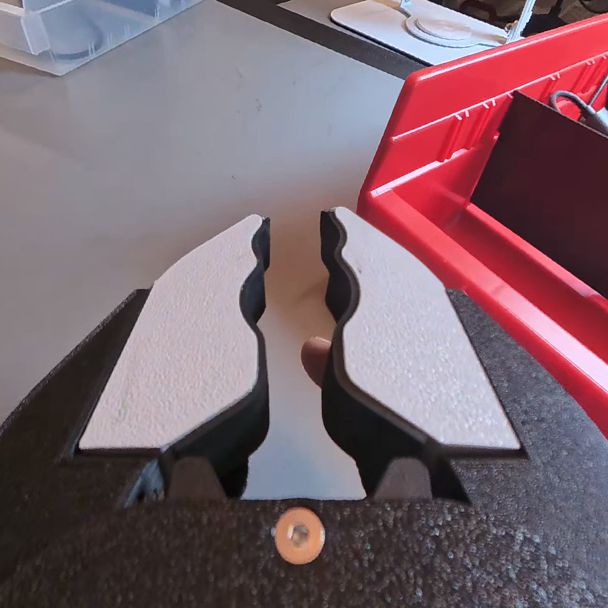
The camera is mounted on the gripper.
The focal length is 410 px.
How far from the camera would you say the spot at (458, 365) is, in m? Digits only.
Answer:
0.079
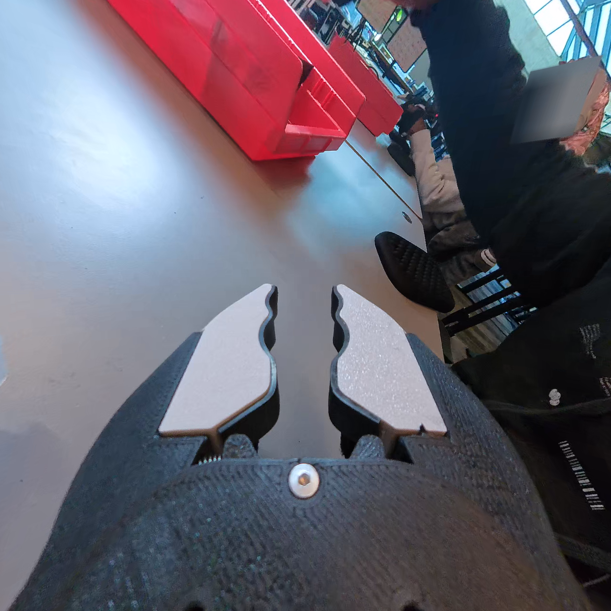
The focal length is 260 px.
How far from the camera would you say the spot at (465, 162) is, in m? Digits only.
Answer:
0.377
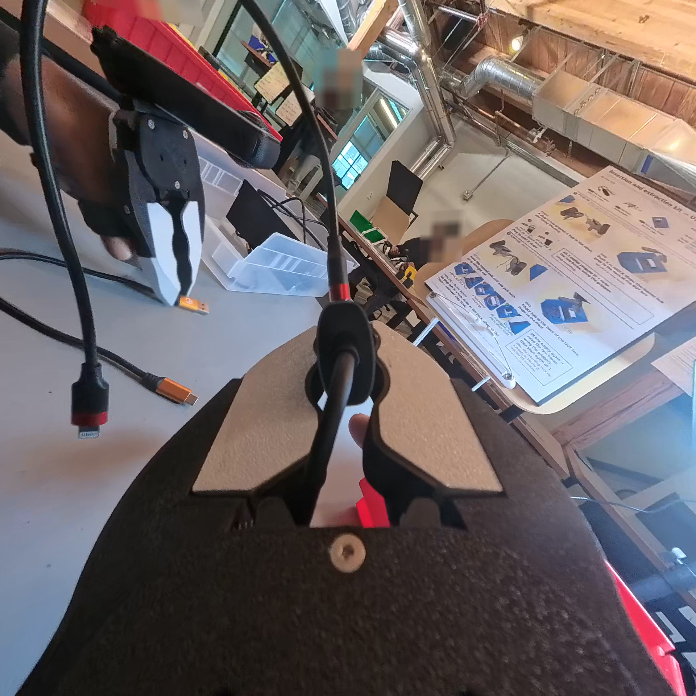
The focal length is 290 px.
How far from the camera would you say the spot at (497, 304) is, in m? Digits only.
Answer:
0.512
